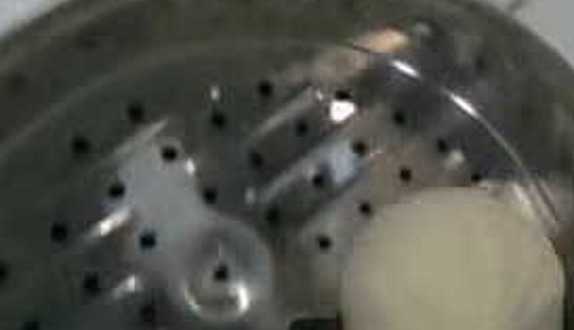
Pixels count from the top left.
the spot at pixel (247, 32) observed depth	30.2 centimeters
camera range to the spot at pixel (261, 70)	30.9 centimeters
depth of the spot at pixel (24, 324)	27.2 centimeters
